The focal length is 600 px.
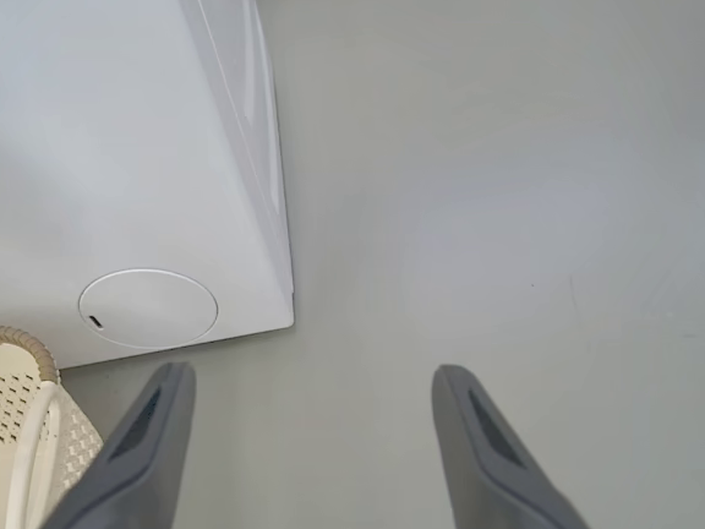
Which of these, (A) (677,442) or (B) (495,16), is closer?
(A) (677,442)

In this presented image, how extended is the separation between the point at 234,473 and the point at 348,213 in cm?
27.0

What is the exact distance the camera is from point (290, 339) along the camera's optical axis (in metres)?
0.50

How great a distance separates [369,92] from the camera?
71.5 cm

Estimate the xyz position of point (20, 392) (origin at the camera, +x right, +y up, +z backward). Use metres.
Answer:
(-0.249, -0.096, -0.425)

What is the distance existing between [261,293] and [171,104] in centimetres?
17.6

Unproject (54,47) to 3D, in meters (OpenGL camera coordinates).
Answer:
(-0.145, 0.106, -0.281)

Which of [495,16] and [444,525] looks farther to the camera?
[495,16]

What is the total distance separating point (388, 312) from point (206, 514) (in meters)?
0.21

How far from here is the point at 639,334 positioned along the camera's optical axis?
0.47m

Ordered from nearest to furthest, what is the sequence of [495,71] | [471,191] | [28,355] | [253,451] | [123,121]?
[123,121]
[28,355]
[253,451]
[471,191]
[495,71]

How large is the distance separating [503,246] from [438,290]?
73 mm

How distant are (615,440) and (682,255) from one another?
17.9 cm

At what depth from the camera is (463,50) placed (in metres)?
0.74

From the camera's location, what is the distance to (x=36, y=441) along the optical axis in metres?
0.32

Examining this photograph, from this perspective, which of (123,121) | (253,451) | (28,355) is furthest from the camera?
(253,451)

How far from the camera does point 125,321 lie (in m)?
0.45

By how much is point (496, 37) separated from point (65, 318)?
1.941 feet

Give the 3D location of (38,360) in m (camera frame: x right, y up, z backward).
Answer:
(-0.197, -0.061, -0.358)

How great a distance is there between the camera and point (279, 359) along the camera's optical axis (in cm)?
49.5

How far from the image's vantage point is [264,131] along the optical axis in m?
0.50

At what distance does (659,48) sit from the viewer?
689mm

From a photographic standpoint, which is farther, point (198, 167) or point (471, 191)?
point (471, 191)
